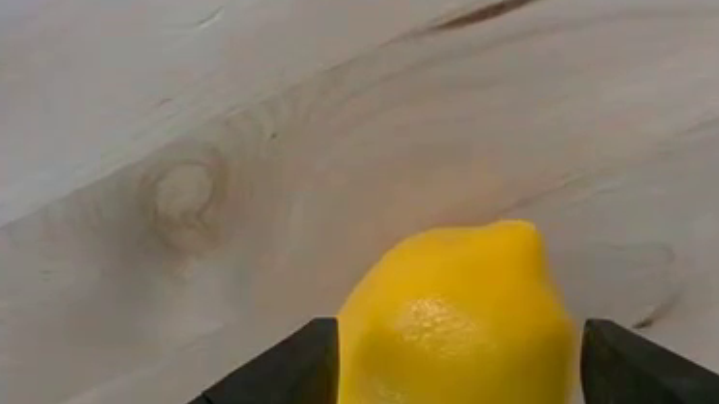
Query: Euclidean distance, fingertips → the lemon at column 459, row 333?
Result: 0.6 cm
